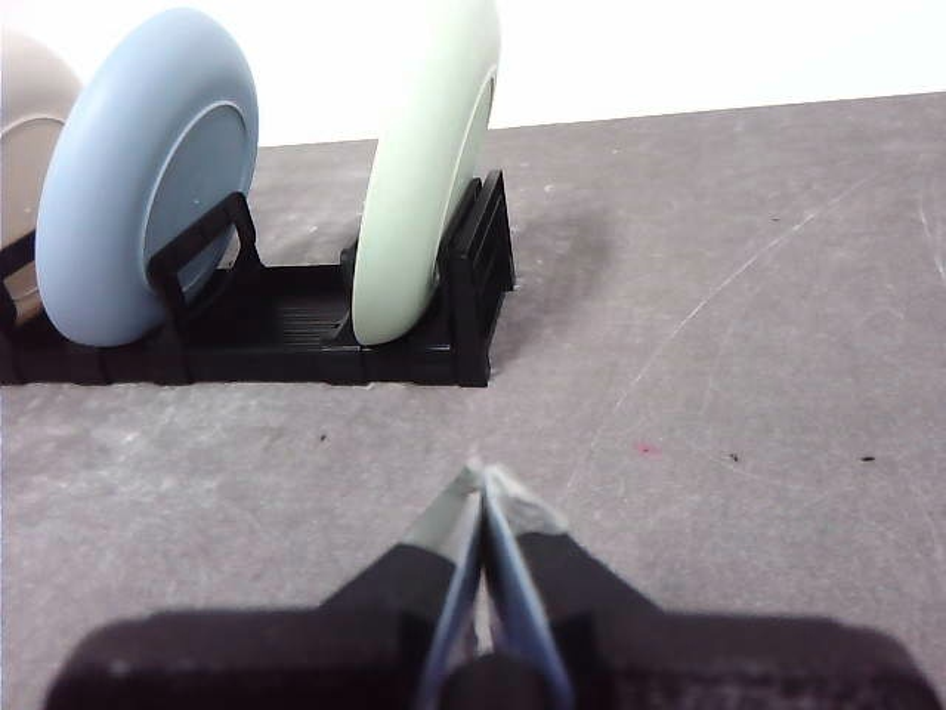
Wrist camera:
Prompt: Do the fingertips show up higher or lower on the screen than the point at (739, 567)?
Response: higher

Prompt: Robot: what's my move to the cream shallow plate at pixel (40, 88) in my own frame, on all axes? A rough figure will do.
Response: left: 10 in, up: 3 in, forward: 12 in

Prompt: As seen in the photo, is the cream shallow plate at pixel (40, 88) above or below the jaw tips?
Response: above

